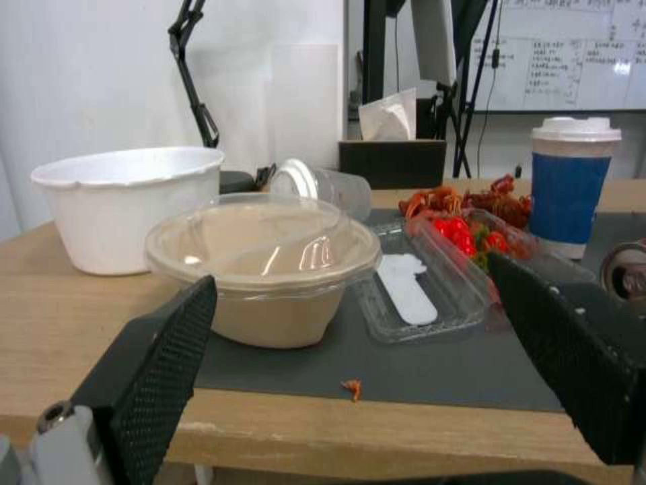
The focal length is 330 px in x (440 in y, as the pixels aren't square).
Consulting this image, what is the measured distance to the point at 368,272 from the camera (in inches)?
9.36

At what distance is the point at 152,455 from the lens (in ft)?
0.27

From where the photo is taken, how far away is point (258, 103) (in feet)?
2.62

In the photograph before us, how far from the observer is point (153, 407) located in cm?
8.1

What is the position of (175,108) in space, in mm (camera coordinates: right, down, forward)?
(-362, -256, 814)

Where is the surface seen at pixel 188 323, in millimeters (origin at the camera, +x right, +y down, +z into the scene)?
(-40, 18, 99)

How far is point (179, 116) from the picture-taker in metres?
0.82

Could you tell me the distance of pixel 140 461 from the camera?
77 mm

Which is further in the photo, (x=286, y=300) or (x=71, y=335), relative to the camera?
(x=71, y=335)

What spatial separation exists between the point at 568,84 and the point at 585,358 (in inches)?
114.42

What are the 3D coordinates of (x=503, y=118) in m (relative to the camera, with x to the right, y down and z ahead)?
(1.415, -0.732, 2.522)

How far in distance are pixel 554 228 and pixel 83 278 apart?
0.57 m

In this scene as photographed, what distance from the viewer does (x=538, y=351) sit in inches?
3.58

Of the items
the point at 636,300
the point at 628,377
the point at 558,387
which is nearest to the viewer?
the point at 628,377

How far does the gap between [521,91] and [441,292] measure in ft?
8.28

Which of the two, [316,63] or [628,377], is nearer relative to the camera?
[628,377]

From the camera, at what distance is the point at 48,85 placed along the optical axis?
2.692 feet

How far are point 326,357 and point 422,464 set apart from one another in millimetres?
95

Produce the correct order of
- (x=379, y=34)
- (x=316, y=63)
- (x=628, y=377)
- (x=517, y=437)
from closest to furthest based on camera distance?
(x=628, y=377), (x=517, y=437), (x=316, y=63), (x=379, y=34)

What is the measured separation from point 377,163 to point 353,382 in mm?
512

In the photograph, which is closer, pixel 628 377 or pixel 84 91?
pixel 628 377

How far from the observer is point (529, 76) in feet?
7.47

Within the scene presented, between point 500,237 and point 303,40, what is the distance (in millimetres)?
571
